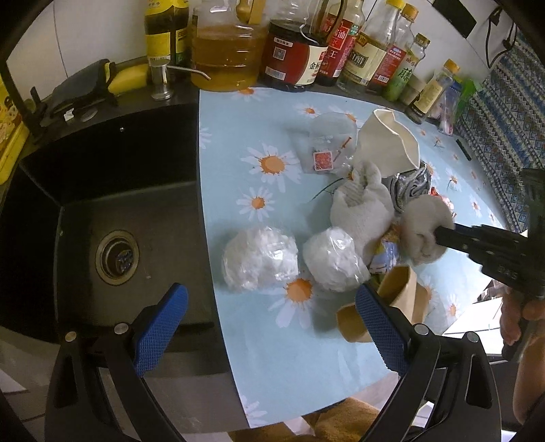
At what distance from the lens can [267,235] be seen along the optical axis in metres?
0.146

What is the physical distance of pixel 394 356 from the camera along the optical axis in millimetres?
63

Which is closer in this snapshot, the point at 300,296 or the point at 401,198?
the point at 300,296

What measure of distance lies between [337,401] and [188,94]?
0.425 metres

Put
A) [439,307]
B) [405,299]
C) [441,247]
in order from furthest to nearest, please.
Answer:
[439,307] > [441,247] > [405,299]

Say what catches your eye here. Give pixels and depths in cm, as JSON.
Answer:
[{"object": "plastic-wrapped wad", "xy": [260, 259], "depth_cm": 13.8}]

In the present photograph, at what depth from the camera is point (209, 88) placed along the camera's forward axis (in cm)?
25.6

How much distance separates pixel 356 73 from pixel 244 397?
19.33 inches

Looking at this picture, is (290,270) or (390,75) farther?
(390,75)

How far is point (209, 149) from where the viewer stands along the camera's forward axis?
21.6cm

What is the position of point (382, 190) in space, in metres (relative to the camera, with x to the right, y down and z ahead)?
(0.107, -0.036, 0.185)

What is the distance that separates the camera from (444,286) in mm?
214

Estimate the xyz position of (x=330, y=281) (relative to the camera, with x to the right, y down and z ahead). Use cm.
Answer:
(4.6, 4.3, 16.1)

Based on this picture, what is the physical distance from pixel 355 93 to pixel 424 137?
0.193m

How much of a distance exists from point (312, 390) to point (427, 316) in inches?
6.60

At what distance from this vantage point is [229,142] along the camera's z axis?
0.742ft

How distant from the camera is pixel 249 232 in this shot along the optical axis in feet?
0.484

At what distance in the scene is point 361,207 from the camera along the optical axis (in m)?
0.171
